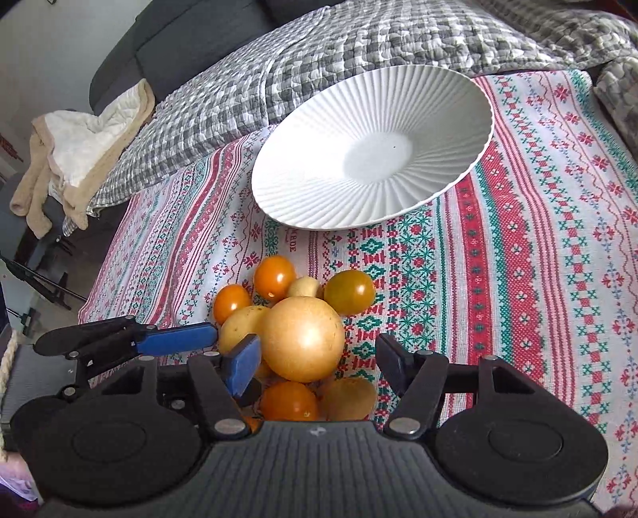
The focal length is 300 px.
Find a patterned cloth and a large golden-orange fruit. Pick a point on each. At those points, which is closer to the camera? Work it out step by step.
Patterned cloth: pixel (247, 92), depth ≈ 35.6 cm
Large golden-orange fruit: pixel (302, 337), depth ≈ 15.4 cm
Comparison: 15.4 < 35.6
Closer to the camera: large golden-orange fruit
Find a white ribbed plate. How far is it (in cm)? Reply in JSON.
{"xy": [384, 141], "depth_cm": 24.8}
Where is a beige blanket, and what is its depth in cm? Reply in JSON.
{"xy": [76, 148], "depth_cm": 88.8}
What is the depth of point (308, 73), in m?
0.318
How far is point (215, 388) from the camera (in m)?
0.071
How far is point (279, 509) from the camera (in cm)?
3.5
